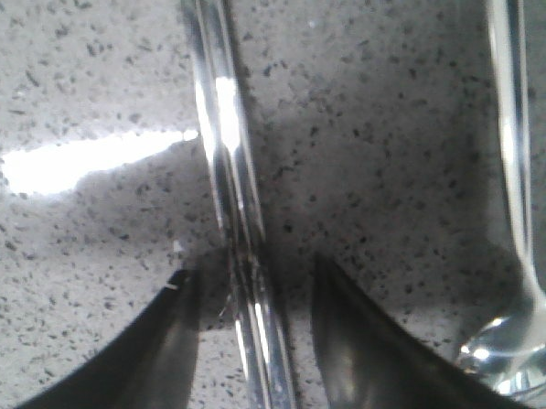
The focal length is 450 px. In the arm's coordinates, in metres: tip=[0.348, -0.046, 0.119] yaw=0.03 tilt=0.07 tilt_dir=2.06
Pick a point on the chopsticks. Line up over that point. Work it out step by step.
Chopsticks: at (236, 199)
Where the gripper would land: (262, 285)
Error right in the picture ≈ -0.006 m
Error up in the picture ≈ 0.025 m
Picture right, in the arm's axes = (cos(yaw), sin(yaw)) = (cos(0.03), sin(0.03)) = (1.000, 0.030)
Picture up, in the arm's axes = (-sin(yaw), cos(yaw)) = (-0.030, 1.000)
Move = error right × picture right + error up × picture up = -0.006 × (1.000, 0.030) + 0.025 × (-0.030, 1.000) = (-0.007, 0.025) m
Goal = tip + move = (0.348, -0.046) + (-0.007, 0.025) = (0.341, -0.021) m
Length of the move = √((-0.007)² + 0.025²) = 0.026 m
Lined up before the move (within 0.02 m)? 0.026 ≥ 0.02, so no
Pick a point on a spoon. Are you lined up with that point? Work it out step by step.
Spoon: at (514, 199)
Where the gripper would land: (262, 285)
Error right in the picture ≈ 0.066 m
Error up in the picture ≈ 0.023 m
Picture right, in the arm's axes = (cos(yaw), sin(yaw)) = (cos(0.03), sin(0.03)) = (1.000, 0.030)
Picture up, in the arm's axes = (-sin(yaw), cos(yaw)) = (-0.030, 1.000)
Move = error right × picture right + error up × picture up = 0.066 × (1.000, 0.030) + 0.023 × (-0.030, 1.000) = (0.065, 0.025) m
Goal = tip + move = (0.348, -0.046) + (0.065, 0.025) = (0.413, -0.021) m
Length of the move = √(0.065² + 0.025²) = 0.070 m
Lined up (within 0.02 m)? 0.070 ≥ 0.02, so no
